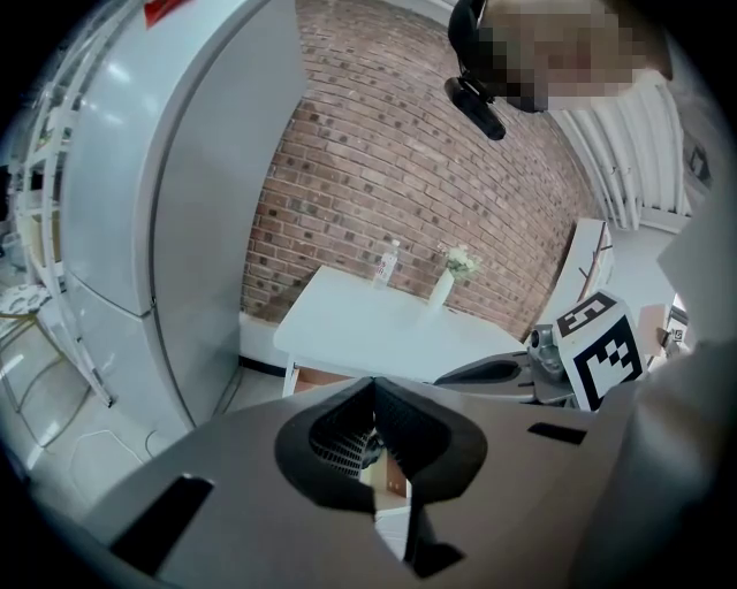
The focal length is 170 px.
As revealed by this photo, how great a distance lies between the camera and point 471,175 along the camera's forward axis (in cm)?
72.4

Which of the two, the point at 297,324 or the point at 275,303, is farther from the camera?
the point at 275,303

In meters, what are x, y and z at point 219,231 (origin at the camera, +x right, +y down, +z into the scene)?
(-0.445, -0.180, 0.407)

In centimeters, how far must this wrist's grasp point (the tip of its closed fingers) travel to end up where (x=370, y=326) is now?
31.9

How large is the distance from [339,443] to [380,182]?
2.763 ft

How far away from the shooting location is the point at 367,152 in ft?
2.088

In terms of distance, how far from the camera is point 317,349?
0.272 meters

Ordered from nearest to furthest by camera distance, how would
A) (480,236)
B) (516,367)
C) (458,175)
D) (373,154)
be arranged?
(516,367) < (373,154) < (458,175) < (480,236)

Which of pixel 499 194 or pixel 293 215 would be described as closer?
pixel 293 215

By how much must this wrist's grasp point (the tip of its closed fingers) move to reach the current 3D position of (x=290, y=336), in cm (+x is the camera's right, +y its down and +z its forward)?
(-13.9, 2.1, 16.1)

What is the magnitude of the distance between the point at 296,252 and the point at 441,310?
76.2cm

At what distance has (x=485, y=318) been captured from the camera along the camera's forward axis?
106.8cm

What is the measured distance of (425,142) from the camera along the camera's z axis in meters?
0.643

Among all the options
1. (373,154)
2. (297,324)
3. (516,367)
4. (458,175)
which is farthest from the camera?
(458,175)

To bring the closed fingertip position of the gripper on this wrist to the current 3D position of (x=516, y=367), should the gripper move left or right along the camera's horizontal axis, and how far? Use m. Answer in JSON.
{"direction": "right", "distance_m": 0.141}

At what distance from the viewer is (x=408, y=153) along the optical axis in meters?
0.658

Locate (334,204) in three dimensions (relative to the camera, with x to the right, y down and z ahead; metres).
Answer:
(-0.150, -0.382, 0.699)

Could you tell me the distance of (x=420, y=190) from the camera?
2.388ft

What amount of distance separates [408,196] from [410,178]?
0.271 feet

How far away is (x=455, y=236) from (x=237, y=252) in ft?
3.291

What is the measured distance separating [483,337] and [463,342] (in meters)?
0.228

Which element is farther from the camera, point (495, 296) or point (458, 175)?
point (495, 296)

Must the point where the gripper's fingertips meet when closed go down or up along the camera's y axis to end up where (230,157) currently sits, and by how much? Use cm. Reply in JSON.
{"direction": "up", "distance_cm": 40.7}

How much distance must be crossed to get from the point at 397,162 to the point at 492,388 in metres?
0.862

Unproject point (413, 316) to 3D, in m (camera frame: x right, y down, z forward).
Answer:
(0.161, 0.090, 0.611)

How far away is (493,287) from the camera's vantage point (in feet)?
3.240

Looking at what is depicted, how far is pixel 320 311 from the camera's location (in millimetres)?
395
